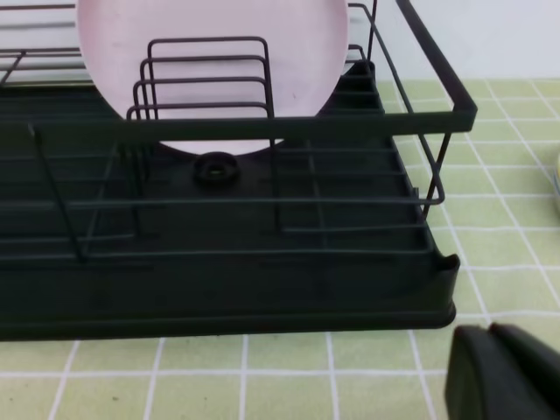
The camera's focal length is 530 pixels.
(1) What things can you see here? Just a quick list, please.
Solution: Dish rack, plate, tiled countertop, part of a dark gripper, edge of a yellowish object
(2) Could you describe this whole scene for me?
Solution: A black dish rack with wire rails sits on a pale green tiled counter with white grout lines, and a pale pink plate stands upright in it. The edge of a yellowish object shows at the right, and a blurry dark shape pokes in at the lower right corner.
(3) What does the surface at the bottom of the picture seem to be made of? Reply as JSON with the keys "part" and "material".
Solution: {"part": "surface", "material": "ceramic tile"}
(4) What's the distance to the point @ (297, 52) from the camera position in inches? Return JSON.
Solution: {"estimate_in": 15.6}
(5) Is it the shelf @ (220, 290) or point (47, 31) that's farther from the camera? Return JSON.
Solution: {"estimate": "point (47, 31)"}
